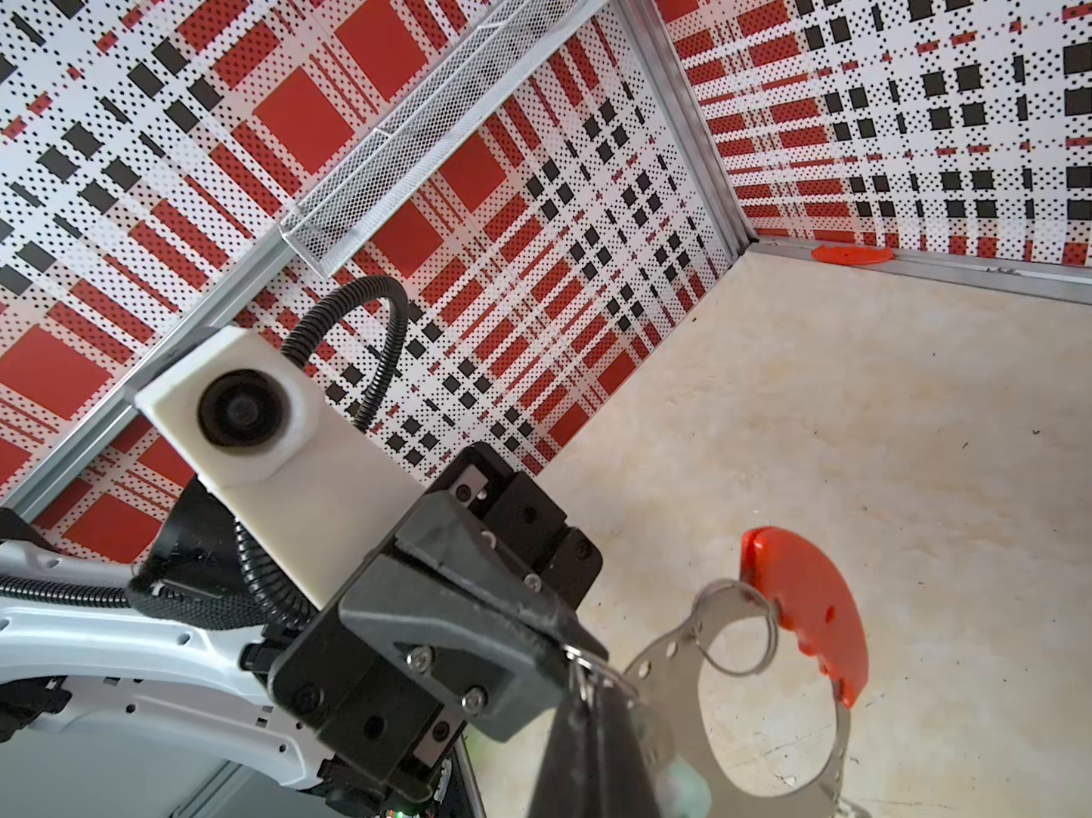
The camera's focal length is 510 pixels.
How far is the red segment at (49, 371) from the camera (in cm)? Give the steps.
True size ~ 6.5 cm
Opposite edges: (32, 399), (66, 346)
Size in the image = sqrt((66 - 32)**2 + (399 - 346)**2) = 63 px
Distance = focal length * true size / size in the image = 510 * 6.5 / 63 = 52.6 cm
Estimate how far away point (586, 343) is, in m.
0.804
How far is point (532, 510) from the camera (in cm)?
19.8
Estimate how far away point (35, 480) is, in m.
0.538
